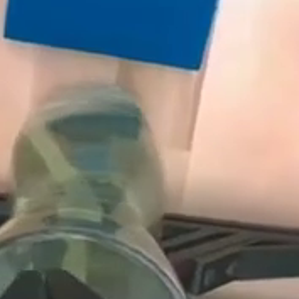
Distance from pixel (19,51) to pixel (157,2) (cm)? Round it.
8 cm
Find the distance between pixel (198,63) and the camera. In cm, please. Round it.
30 cm
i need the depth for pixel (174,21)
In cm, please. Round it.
30 cm
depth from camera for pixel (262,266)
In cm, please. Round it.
31 cm
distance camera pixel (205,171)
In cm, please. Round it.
33 cm
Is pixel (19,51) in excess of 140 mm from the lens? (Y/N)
Y
